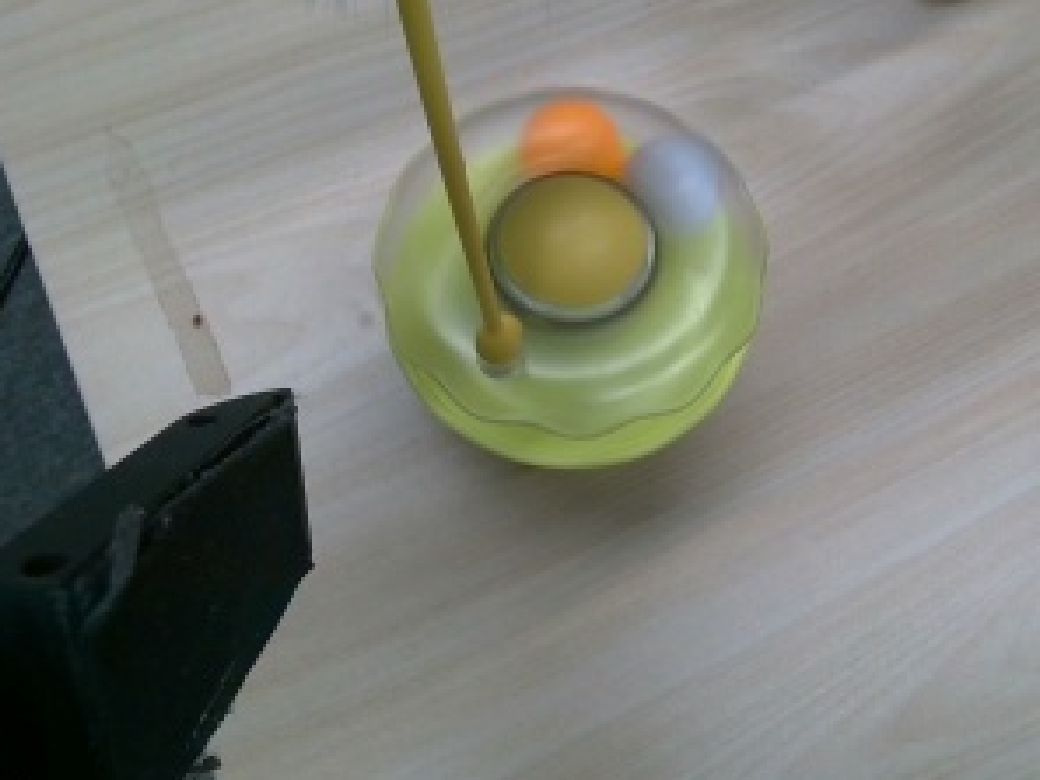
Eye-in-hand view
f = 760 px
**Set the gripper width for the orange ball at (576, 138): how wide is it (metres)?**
Approx. 0.022 metres.

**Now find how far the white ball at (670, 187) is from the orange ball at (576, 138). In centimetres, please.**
Approx. 2.4 centimetres.

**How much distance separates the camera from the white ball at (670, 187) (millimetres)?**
Approx. 167 millimetres.

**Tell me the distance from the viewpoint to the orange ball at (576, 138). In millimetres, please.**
Approx. 170 millimetres.

